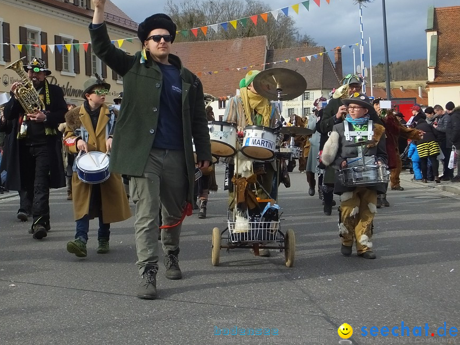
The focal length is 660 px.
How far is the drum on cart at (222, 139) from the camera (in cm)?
619.9
